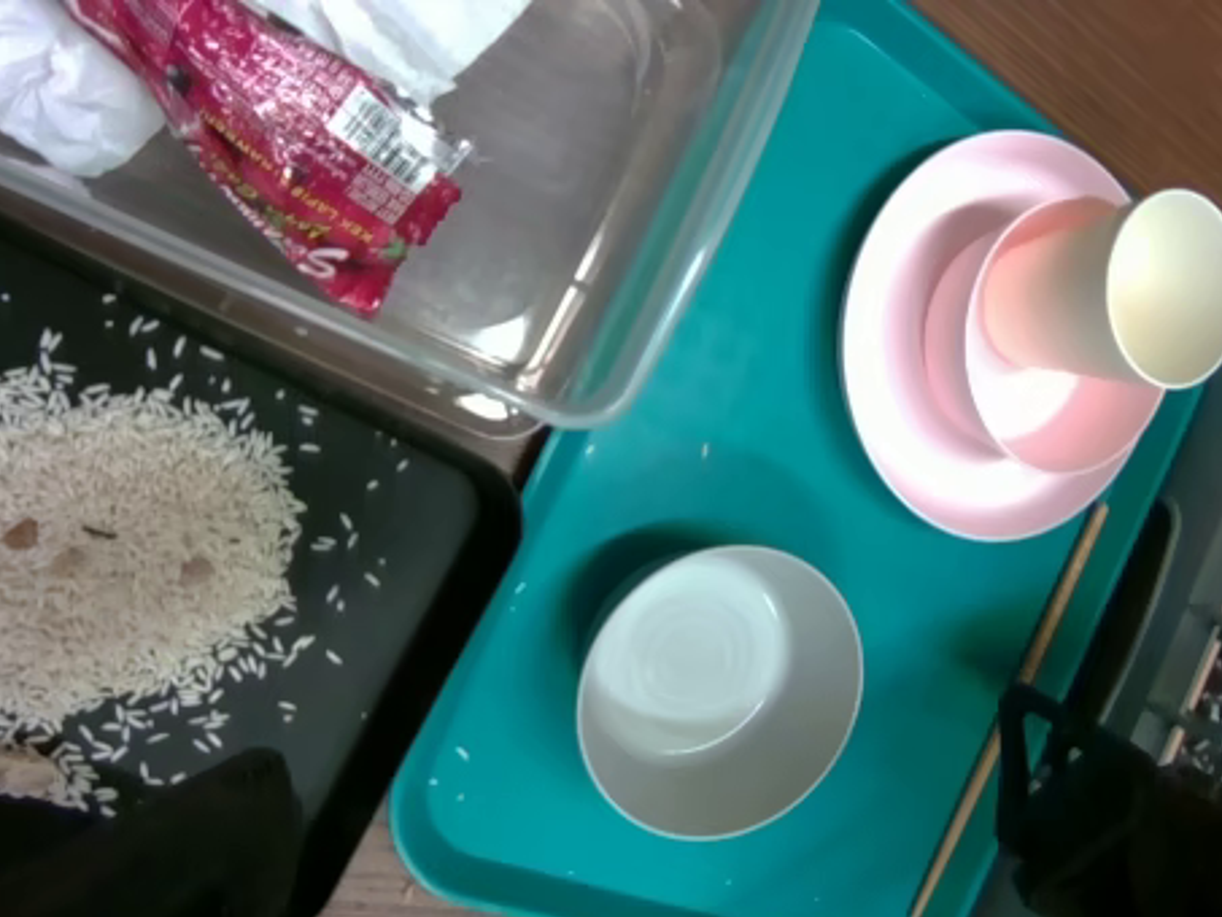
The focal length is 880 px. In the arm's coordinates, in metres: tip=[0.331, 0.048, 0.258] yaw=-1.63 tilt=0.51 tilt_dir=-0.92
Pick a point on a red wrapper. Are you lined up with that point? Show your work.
Red wrapper: pixel (325, 160)
Spot straight below the gripper: (447, 490)
Gap right in the picture ≈ -0.037 m
Gap up in the picture ≈ 0.108 m
Picture right, in the arm's axes = (cos(yaw), sin(yaw)) = (cos(-1.63), sin(-1.63)) = (-0.059, -0.998)
Picture up, in the arm's axes = (-sin(yaw), cos(yaw)) = (0.998, -0.059)
Move = gap right × picture right + gap up × picture up = -0.037 × (-0.059, -0.998) + 0.108 × (0.998, -0.059) = (0.110, 0.031) m
Goal = tip + move = (0.331, 0.048) + (0.110, 0.031) = (0.441, 0.079) m
Distance to move = √(0.110² + 0.031²) = 0.114 m
Lined up (within 0.02 m)? 0.114 ≥ 0.02, so no
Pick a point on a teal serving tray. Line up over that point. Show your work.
Teal serving tray: pixel (732, 462)
Spot straight below the gripper: (447, 490)
Gap right in the picture ≈ 0.118 m
Gap up in the picture ≈ 0.007 m
Picture right, in the arm's axes = (cos(yaw), sin(yaw)) = (cos(-1.63), sin(-1.63)) = (-0.059, -0.998)
Picture up, in the arm's axes = (-sin(yaw), cos(yaw)) = (0.998, -0.059)
Move = gap right × picture right + gap up × picture up = 0.118 × (-0.059, -0.998) + 0.007 × (0.998, -0.059) = (0.000, -0.118) m
Goal = tip + move = (0.331, 0.048) + (0.000, -0.118) = (0.331, -0.070) m
Distance to move = √(0.000² + (-0.118)²) = 0.118 m
Lined up before moving (within 0.02 m)? 0.118 ≥ 0.02, so no
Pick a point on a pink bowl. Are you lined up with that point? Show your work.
Pink bowl: pixel (1061, 419)
Spot straight below the gripper: (447, 490)
Gap right in the picture ≈ 0.273 m
Gap up in the picture ≈ 0.025 m
Picture right, in the arm's axes = (cos(yaw), sin(yaw)) = (cos(-1.63), sin(-1.63)) = (-0.059, -0.998)
Picture up, in the arm's axes = (-sin(yaw), cos(yaw)) = (0.998, -0.059)
Move = gap right × picture right + gap up × picture up = 0.273 × (-0.059, -0.998) + 0.025 × (0.998, -0.059) = (0.009, -0.274) m
Goal = tip + move = (0.331, 0.048) + (0.009, -0.274) = (0.340, -0.226) m
Distance to move = √(0.009² + (-0.274)²) = 0.274 m
Lined up (within 0.02 m)? 0.274 ≥ 0.02, so no
